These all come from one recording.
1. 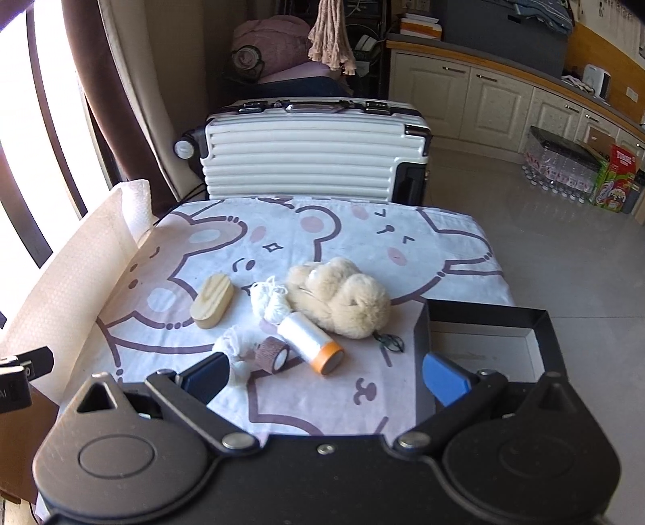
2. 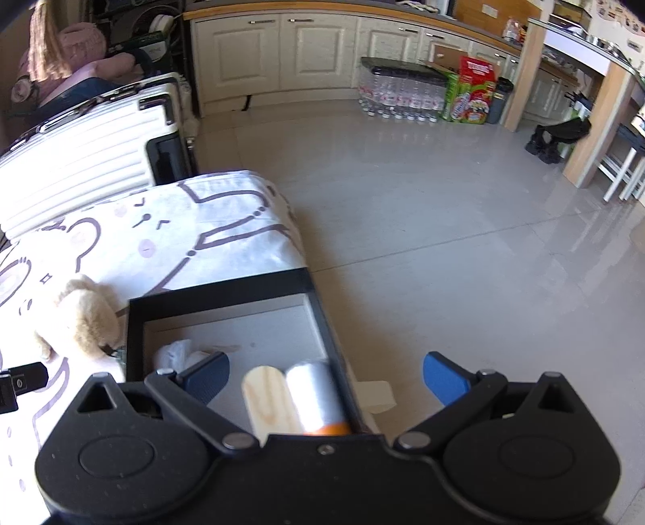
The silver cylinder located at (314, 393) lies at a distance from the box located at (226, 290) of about 5 inches.
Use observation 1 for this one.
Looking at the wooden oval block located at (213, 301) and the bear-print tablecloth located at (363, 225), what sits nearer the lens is the wooden oval block.
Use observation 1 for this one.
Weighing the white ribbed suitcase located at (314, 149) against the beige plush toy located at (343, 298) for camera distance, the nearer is the beige plush toy.
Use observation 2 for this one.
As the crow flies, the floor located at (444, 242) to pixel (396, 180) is 11 inches.
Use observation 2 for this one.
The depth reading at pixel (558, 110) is 63 inches.
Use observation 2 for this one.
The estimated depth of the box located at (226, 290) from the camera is 12 inches.
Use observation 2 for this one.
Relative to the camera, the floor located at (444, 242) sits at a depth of 28 inches.
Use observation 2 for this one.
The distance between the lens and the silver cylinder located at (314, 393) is 10 inches.
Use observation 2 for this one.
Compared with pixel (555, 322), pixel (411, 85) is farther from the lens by 18 inches.
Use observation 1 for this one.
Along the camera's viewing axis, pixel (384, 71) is 42 inches out.
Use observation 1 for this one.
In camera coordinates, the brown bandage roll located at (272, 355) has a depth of 13 inches.
